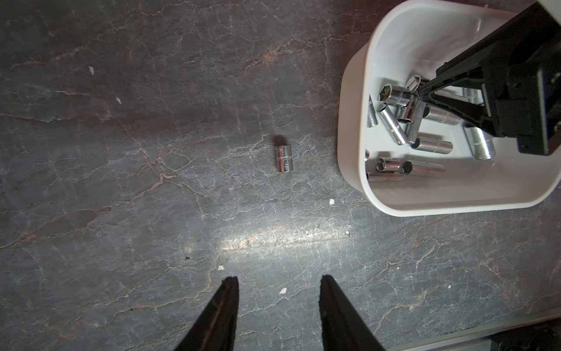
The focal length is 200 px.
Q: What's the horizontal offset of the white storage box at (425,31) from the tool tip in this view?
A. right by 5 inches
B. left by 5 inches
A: A.
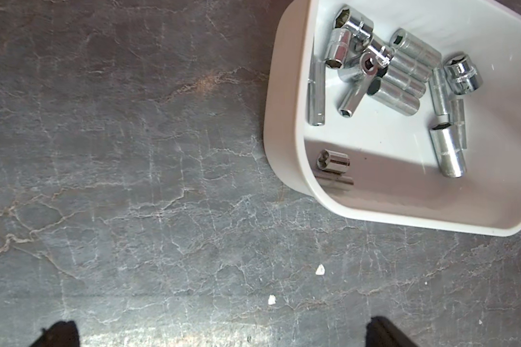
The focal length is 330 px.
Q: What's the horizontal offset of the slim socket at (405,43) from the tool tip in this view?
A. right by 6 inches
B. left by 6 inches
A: A.
